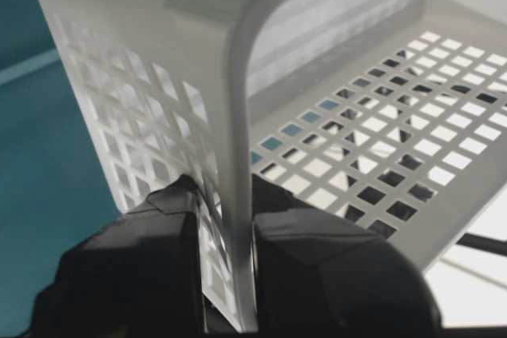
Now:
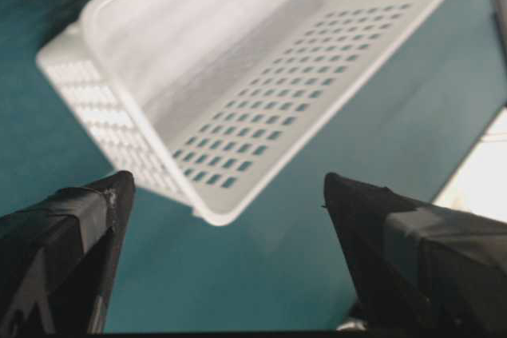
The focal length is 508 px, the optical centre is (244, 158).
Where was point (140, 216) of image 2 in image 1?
out of view
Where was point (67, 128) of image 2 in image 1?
out of view
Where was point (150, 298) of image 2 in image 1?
out of view
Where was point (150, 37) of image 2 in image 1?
out of view
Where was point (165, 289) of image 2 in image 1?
out of view
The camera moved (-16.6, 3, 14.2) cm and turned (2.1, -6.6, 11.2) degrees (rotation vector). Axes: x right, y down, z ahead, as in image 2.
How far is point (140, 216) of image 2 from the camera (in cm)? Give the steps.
Match in image 1: out of view, so can't triangulate
Depth by eye ≈ 38.5 cm
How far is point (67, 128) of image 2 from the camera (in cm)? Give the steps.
Match in image 1: out of view, so can't triangulate
Depth by eye ≈ 35.1 cm
